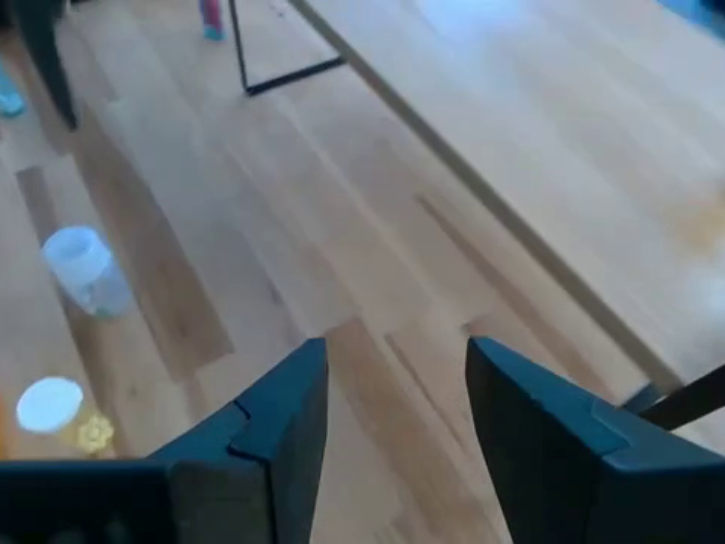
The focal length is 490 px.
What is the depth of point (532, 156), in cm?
22.3
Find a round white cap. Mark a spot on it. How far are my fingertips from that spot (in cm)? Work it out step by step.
Where the fingertips would meet: at (407, 356), depth ≈ 10.9 cm
Round white cap: at (49, 405), depth ≈ 23.2 cm
Ahead = object depth - fingertip depth = 23.2 - 10.9 = 12.3 cm
Right of the fingertips ≈ -15.9 cm
Down from the fingertips ≈ 4.5 cm
Straight-line distance = √(ahead² + right² + down²) = √(12.3² + (-15.9)² + 4.5²) = 20.6 cm
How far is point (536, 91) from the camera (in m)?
0.247
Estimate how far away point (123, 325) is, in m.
0.320
